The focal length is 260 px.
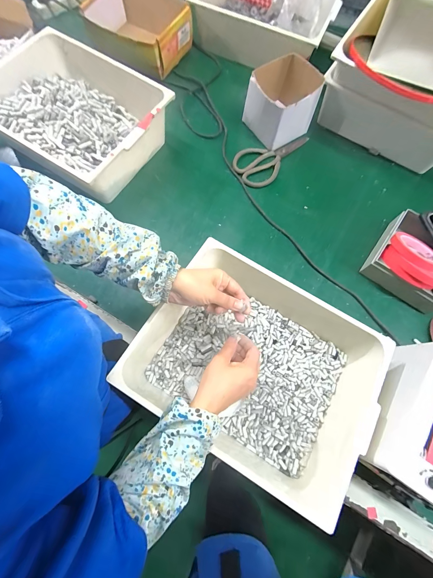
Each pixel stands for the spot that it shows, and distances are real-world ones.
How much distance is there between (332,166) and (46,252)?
66.5 cm

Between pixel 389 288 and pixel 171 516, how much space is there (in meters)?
0.554

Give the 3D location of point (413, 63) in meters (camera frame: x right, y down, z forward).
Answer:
(0.359, -0.410, 0.477)

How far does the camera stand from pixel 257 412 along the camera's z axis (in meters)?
0.456

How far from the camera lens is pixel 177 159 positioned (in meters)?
0.663

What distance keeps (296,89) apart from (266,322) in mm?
565

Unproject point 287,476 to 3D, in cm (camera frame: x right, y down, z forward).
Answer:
(11.5, 30.2, 42.2)

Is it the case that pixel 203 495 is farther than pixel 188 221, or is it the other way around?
pixel 203 495

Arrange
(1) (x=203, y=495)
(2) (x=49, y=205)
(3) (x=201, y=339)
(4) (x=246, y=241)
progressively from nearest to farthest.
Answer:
(2) (x=49, y=205) < (3) (x=201, y=339) < (4) (x=246, y=241) < (1) (x=203, y=495)

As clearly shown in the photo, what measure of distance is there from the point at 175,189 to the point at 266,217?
0.768 feet

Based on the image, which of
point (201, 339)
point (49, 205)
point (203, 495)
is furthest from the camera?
point (203, 495)

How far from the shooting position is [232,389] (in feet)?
1.102

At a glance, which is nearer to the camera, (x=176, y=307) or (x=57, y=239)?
(x=57, y=239)

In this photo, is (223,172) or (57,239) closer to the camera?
(57,239)

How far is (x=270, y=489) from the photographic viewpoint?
342mm

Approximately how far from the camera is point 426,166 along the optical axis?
25.02 inches

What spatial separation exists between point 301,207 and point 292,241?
92mm

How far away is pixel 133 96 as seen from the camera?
0.618 meters

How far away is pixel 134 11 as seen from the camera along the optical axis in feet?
2.527

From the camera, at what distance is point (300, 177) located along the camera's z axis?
0.655 metres

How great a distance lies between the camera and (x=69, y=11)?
2.577 feet

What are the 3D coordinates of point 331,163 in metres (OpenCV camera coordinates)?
(0.294, -0.322, 0.671)

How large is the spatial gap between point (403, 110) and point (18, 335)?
0.768m
